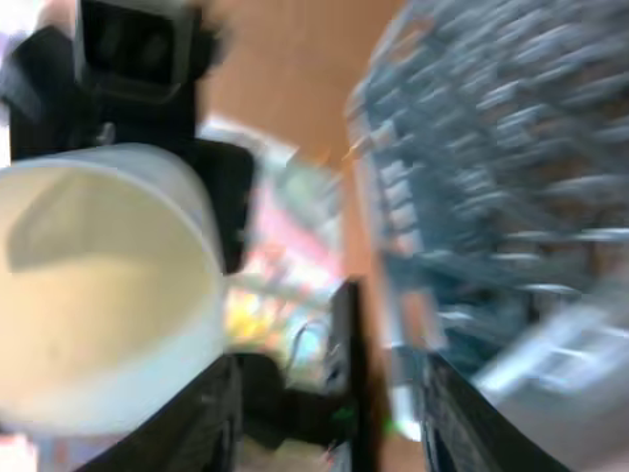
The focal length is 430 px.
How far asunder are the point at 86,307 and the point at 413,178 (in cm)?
37.7

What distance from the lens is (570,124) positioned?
316 millimetres

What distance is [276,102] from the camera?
32.32 inches

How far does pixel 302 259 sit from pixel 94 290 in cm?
101.0

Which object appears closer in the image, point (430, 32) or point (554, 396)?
point (554, 396)

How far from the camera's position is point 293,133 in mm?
870

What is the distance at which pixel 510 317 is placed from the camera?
310 mm

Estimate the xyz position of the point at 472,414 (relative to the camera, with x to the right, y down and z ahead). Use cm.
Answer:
(2.5, 2.8, 6.7)

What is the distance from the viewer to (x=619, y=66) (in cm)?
29.1

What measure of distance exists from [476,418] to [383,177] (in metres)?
0.41

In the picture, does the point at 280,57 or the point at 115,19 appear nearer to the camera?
the point at 115,19

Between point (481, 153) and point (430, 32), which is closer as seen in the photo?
point (481, 153)

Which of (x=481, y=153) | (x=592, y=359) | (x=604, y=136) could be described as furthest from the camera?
(x=481, y=153)

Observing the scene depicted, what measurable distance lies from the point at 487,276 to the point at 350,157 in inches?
22.50

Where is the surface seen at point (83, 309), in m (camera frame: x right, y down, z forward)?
(-0.068, 0.022, 0.128)

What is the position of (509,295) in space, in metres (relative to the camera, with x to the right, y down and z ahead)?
(0.147, 0.045, 0.318)

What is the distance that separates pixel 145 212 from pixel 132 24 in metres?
0.10

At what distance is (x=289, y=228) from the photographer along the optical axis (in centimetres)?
106.0

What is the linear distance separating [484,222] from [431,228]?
5.3cm

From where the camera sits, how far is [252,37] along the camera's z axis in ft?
2.42

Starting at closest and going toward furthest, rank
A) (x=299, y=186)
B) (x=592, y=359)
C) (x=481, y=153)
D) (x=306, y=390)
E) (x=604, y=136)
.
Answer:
(x=592, y=359) < (x=604, y=136) < (x=481, y=153) < (x=306, y=390) < (x=299, y=186)

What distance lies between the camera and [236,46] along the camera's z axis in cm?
75.0

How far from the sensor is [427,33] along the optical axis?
53.2 centimetres
